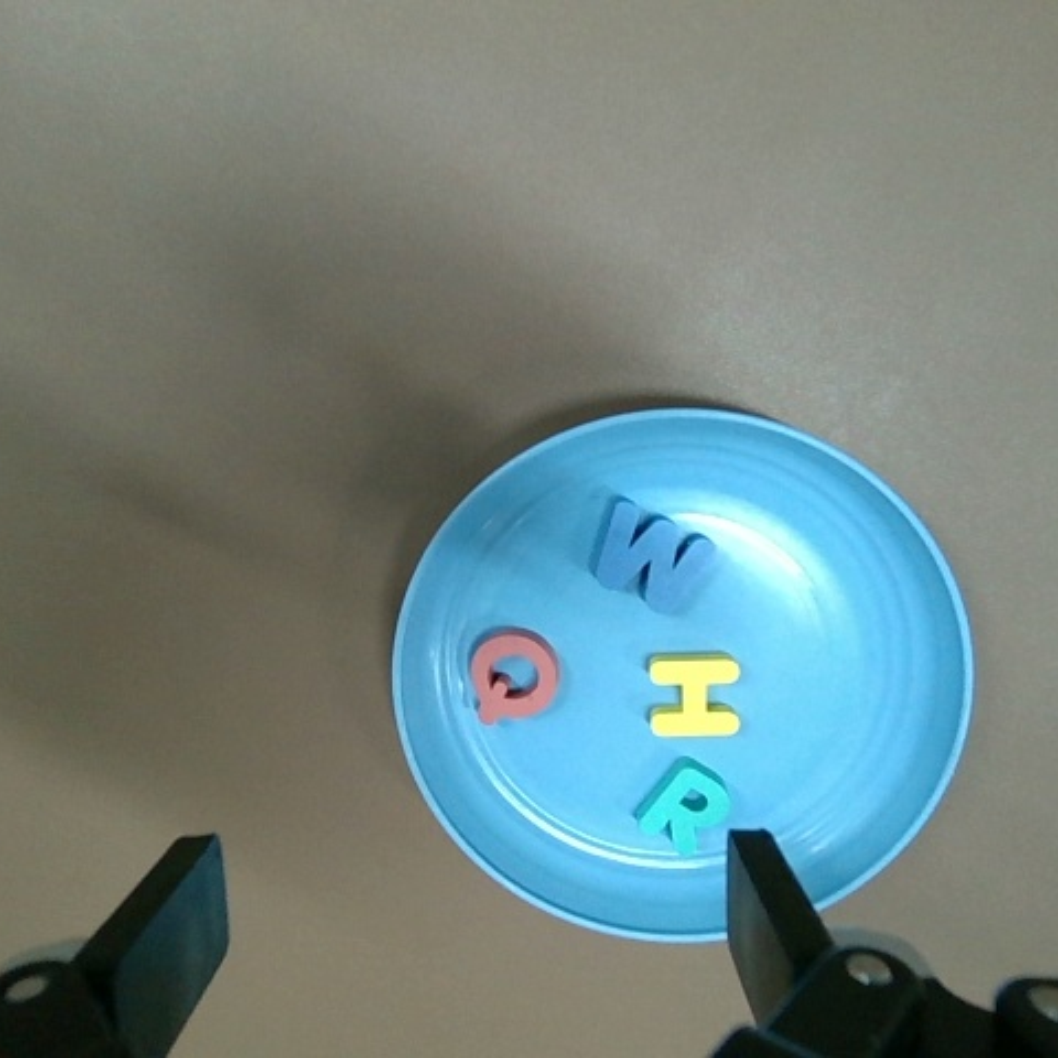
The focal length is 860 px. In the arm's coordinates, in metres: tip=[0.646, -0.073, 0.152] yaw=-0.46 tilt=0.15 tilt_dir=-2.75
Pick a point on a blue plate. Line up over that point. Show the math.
Blue plate: pixel (576, 761)
Spot straight below the gripper: (540, 602)
Offset right in the image ≈ 0.013 m
Offset up in the image ≈ -0.064 m
Image right, in the arm's axes = (cos(yaw), sin(yaw)) = (cos(-0.46), sin(-0.46)) = (0.896, -0.444)
Image up, in the arm's axes = (-sin(yaw), cos(yaw)) = (0.444, 0.896)
Move = offset right × image right + offset up × image up = 0.013 × (0.896, -0.444) + (-0.064) × (0.444, 0.896) = (-0.017, -0.063) m
Goal = tip + move = (0.646, -0.073) + (-0.017, -0.063) = (0.629, -0.136) m
Length of the move = √((-0.017)² + (-0.063)²) = 0.065 m
Lined up before moving (within 0.02 m)? 0.065 ≥ 0.02, so no
